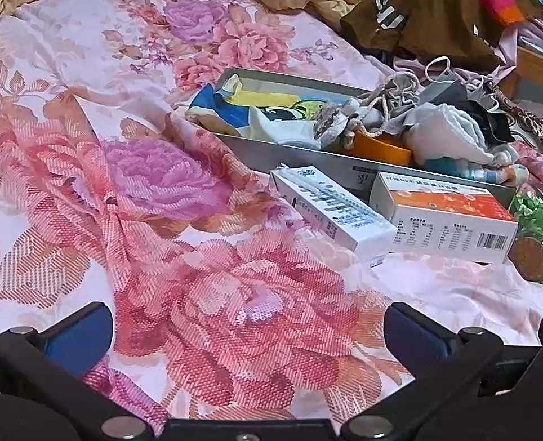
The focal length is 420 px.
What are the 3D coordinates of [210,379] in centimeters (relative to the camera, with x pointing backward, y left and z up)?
(-17.1, 2.6, -6.9)

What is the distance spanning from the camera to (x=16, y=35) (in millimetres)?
323

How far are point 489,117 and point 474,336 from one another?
0.364m

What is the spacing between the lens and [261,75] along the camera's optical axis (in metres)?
0.587

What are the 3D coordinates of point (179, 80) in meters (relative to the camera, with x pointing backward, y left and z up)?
(-0.573, 0.132, 0.202)

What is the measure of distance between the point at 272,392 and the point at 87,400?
11.8 cm

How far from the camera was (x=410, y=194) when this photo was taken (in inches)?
13.77

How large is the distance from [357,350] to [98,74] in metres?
0.460

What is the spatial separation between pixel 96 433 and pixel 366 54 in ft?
2.697

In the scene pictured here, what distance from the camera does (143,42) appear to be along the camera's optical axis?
578 millimetres

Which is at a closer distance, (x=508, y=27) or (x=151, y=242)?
(x=151, y=242)

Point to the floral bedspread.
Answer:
(187, 183)

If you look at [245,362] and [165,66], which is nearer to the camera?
[245,362]

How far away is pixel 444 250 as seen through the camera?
34.2 centimetres

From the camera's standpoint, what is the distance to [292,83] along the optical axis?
594mm

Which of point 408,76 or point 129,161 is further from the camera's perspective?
point 408,76

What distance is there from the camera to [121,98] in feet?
1.440

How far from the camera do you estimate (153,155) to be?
0.352 metres
